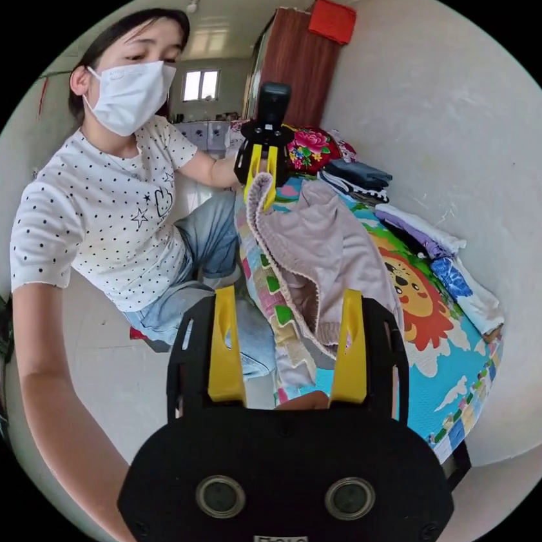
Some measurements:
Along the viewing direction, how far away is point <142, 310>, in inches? Roughly 19.5 in.
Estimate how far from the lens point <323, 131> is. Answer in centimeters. I'd say 121.9 cm.
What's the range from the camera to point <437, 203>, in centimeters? I'd estimate 72.2 cm.
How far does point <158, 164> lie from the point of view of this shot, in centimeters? I'd say 40.6 cm.
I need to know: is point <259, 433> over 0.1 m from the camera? no
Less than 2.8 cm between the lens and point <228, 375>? no
